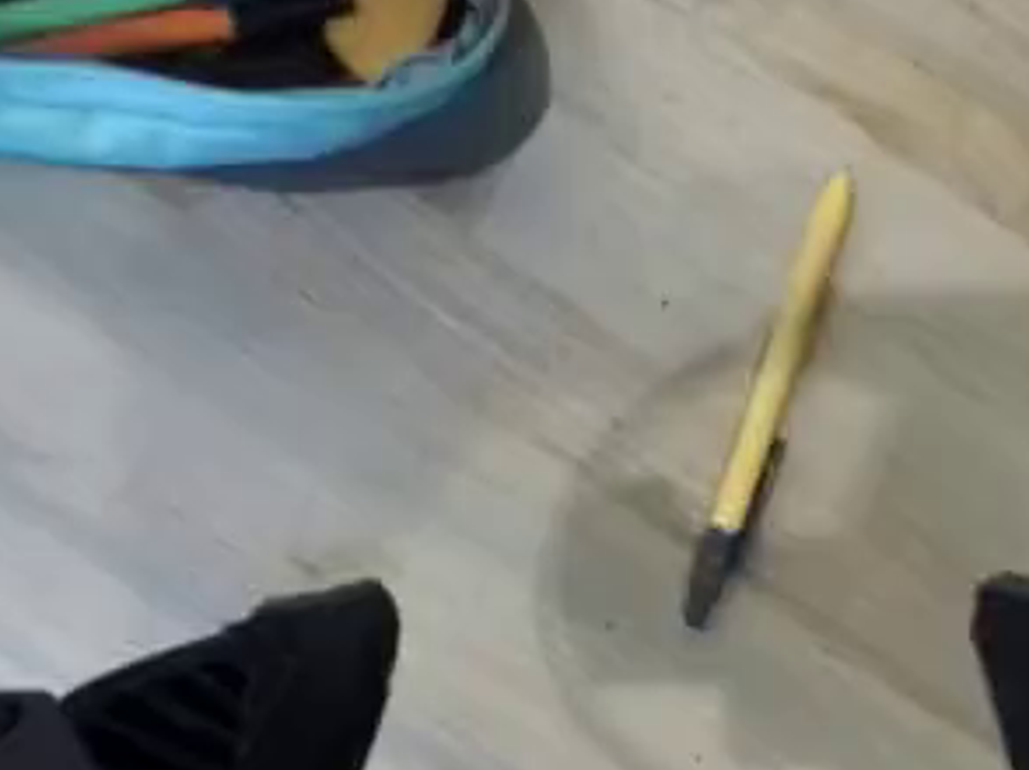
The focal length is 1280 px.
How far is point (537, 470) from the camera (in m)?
0.409
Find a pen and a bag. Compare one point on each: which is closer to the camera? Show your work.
Pen: at (764, 404), depth: about 39.3 cm
Bag: at (131, 85), depth: about 31.5 cm
Depths: 31.5 < 39.3
Closer to the camera: bag
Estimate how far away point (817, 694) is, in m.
0.414
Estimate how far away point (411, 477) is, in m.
0.412
